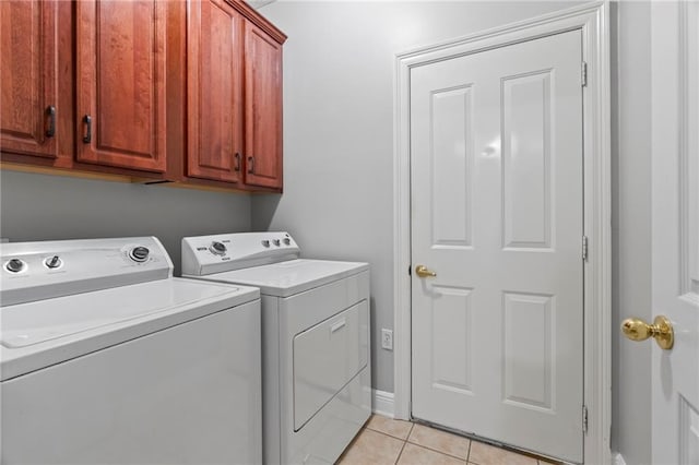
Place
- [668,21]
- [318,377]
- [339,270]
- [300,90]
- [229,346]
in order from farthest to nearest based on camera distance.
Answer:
[300,90] → [339,270] → [318,377] → [229,346] → [668,21]

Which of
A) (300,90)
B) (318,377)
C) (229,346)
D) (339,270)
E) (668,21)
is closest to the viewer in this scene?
(668,21)

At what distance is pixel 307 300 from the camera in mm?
1371

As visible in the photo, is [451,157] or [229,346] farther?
[451,157]

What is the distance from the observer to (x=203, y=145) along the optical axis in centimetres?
168

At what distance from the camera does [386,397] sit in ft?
6.42

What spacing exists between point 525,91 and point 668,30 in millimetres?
1037

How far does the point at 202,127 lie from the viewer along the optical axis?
1664 millimetres

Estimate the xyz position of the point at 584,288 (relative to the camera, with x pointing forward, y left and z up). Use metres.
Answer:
(1.51, -1.08, -0.26)

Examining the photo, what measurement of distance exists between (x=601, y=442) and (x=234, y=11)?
282 cm

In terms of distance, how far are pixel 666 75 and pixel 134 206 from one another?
203cm

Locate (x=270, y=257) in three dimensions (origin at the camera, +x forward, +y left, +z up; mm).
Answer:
(1947, 465, -144)

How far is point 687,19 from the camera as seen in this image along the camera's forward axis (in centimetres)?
60

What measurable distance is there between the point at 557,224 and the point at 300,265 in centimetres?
132

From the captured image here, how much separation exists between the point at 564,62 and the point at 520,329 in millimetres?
1278

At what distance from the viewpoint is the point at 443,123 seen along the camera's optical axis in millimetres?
1790

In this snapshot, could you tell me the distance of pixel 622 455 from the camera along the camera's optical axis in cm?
144

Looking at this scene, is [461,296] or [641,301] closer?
[641,301]

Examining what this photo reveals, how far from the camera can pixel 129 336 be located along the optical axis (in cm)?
82

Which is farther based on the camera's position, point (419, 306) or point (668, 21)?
point (419, 306)

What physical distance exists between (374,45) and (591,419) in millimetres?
2232

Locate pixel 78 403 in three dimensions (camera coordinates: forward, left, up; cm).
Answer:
(73, 60, -38)

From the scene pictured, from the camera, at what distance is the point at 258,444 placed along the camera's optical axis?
4.01ft
